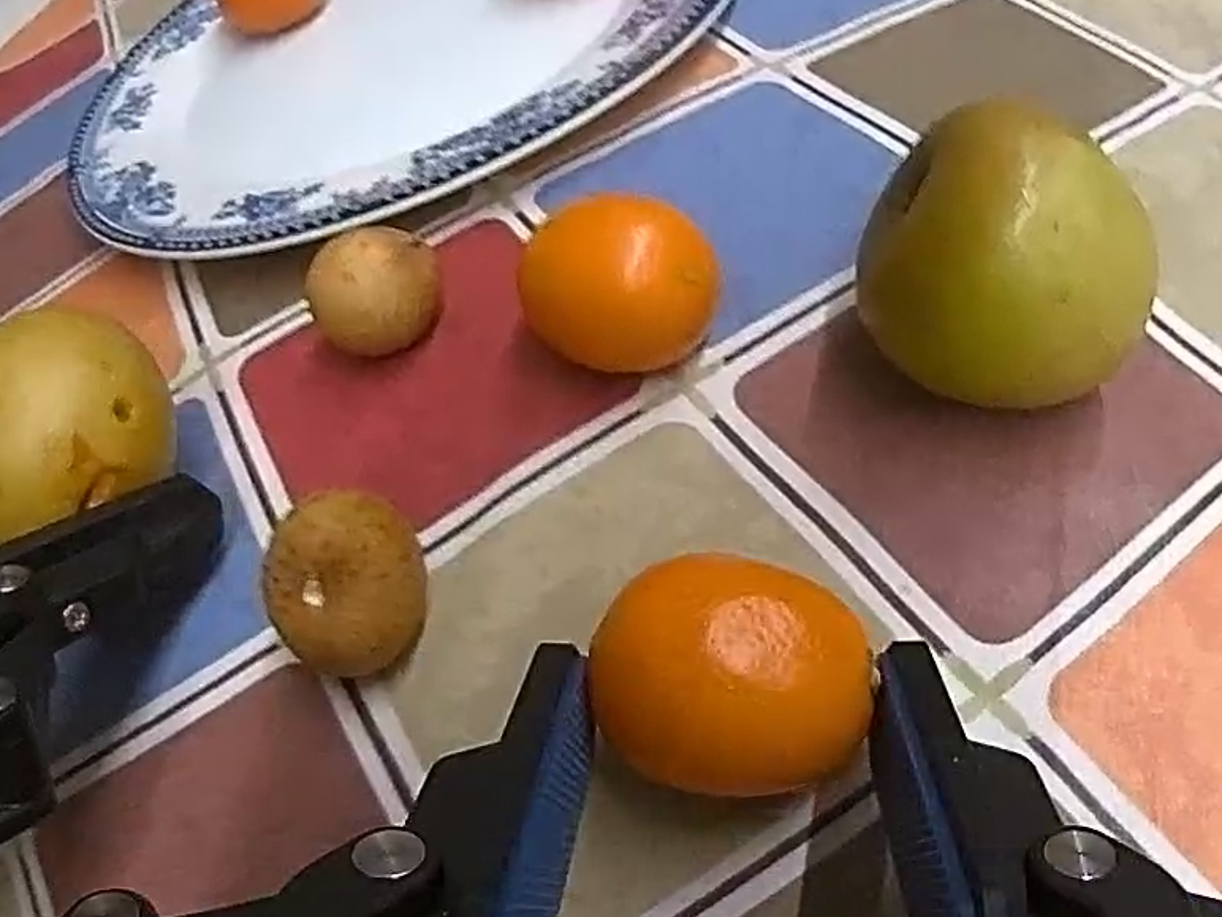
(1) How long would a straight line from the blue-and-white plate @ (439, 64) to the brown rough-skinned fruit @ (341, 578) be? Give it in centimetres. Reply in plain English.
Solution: The blue-and-white plate @ (439, 64) and the brown rough-skinned fruit @ (341, 578) are 17.5cm apart.
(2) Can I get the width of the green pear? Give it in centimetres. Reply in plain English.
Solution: The physical width of the green pear comes out to 4.6cm.
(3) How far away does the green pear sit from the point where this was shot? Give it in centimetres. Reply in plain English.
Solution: The green pear lies at roughly 13.3cm from the camera.
